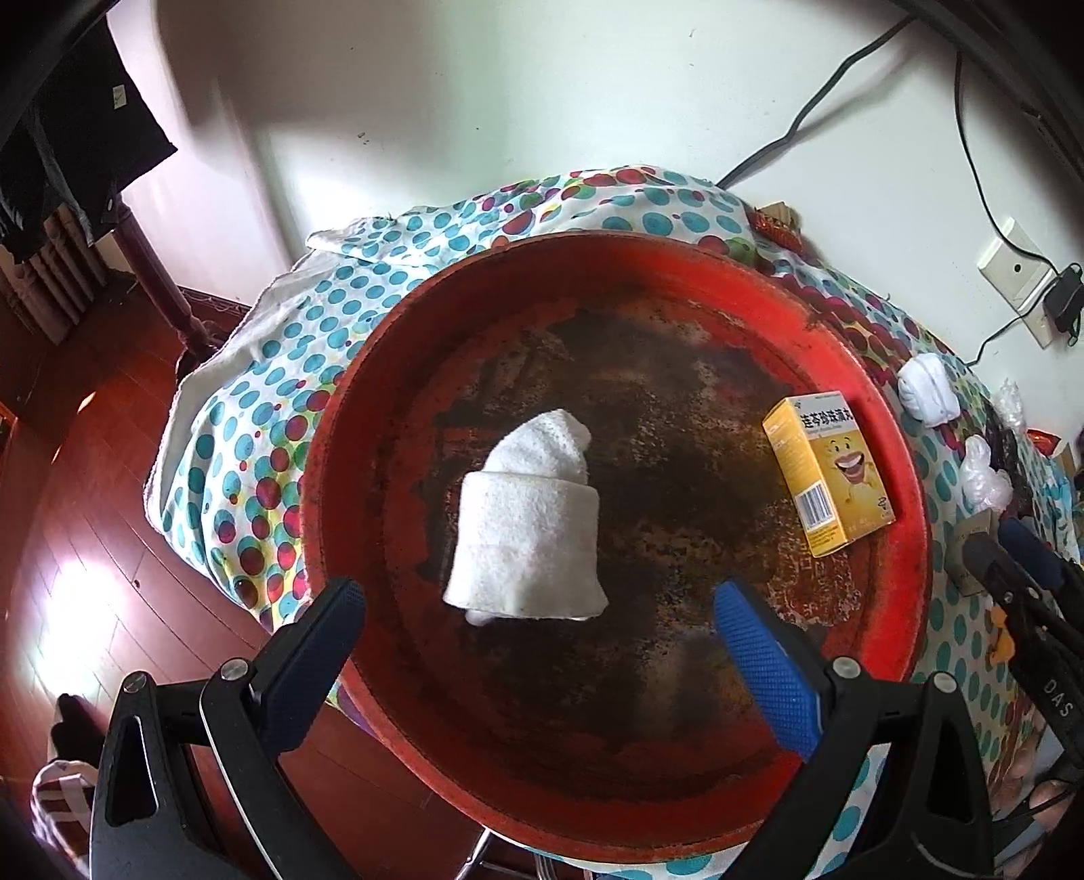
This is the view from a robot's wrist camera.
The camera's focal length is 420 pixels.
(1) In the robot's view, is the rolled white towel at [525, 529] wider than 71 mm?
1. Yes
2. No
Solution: 2.
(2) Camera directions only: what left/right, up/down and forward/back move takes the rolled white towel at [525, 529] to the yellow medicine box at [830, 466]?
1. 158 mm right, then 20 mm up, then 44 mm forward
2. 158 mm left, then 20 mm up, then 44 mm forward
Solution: 1.
